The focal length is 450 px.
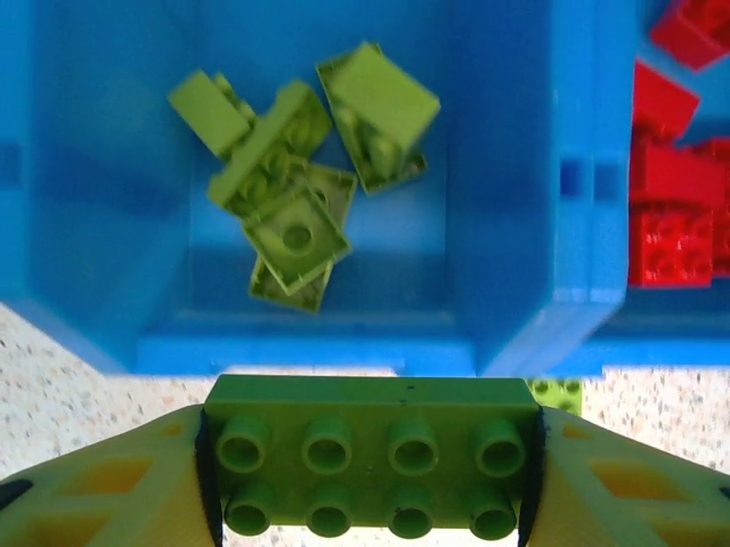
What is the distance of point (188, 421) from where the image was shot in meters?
0.08

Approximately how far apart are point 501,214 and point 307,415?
0.10 m

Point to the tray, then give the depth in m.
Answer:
(308, 342), 0.168 m

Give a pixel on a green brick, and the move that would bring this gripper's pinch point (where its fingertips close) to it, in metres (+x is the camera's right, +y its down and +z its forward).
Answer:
[371, 439], offset (0.000, -0.004, -0.011)

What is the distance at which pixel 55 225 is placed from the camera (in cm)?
12.0

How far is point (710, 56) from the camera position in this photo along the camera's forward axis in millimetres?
214

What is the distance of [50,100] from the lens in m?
0.12

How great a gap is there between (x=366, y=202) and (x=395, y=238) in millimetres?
23

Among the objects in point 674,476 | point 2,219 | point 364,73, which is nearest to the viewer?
point 674,476

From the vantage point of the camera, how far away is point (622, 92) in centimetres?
11.4

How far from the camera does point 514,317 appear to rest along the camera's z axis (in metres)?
0.14

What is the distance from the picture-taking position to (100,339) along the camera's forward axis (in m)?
0.14

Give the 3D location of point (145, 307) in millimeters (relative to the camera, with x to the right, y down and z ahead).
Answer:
(-85, 13, 171)

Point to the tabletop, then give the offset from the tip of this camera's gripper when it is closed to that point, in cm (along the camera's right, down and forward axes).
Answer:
(63, 383), offset (-14.9, 2.0, 12.2)

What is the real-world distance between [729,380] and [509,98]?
0.21 m

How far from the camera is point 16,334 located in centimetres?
21.3

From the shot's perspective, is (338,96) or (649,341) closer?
(338,96)

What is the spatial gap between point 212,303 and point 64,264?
9.4cm

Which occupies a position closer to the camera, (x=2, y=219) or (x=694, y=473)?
(x=694, y=473)

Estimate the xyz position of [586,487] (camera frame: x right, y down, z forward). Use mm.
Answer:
(31, 30, 61)
